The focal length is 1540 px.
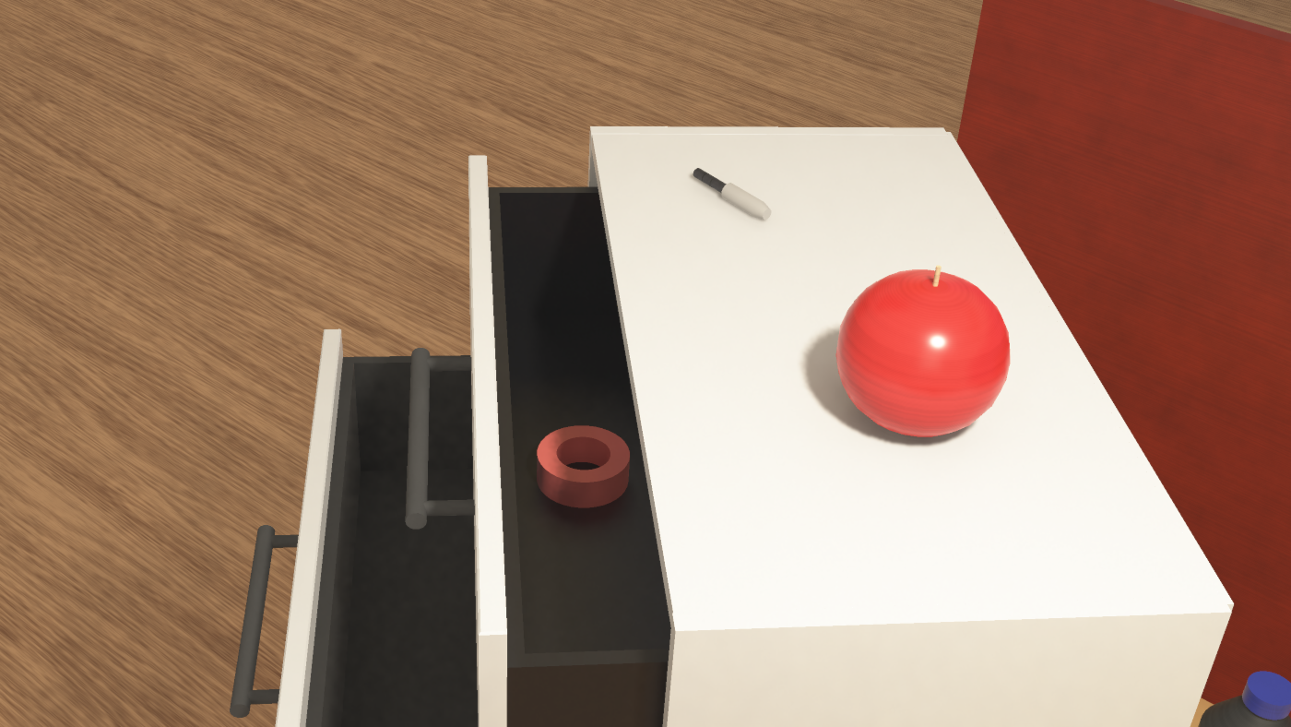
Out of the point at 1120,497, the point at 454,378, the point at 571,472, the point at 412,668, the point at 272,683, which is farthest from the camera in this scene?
the point at 272,683

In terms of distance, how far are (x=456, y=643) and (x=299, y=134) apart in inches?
109.43

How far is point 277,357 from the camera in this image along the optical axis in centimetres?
283.5

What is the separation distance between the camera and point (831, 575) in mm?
668

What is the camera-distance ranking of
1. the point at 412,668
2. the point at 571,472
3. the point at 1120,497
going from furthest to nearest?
the point at 412,668
the point at 571,472
the point at 1120,497

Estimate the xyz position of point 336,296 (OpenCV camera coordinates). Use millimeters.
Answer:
(-605, -131, 3018)

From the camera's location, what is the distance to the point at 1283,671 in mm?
1559

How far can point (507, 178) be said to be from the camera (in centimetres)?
346.3

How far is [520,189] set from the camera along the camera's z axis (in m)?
1.018

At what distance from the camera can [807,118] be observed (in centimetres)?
381.0

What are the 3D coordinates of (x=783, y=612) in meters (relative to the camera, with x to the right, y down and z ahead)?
(0.058, 0.104, 0.647)

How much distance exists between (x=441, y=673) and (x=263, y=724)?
124.5 centimetres

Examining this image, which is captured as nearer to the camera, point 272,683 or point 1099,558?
point 1099,558

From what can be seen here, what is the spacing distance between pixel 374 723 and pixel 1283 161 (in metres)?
0.916

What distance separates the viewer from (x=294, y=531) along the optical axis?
8.006ft

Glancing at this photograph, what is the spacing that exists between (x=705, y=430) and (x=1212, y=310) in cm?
86.0

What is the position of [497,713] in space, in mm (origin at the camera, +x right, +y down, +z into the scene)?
(-65, 153, 673)

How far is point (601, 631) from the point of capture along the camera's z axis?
817 millimetres

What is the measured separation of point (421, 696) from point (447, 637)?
0.053 m

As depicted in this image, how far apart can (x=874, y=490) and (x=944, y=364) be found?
2.63 inches

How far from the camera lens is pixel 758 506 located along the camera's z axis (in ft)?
2.312
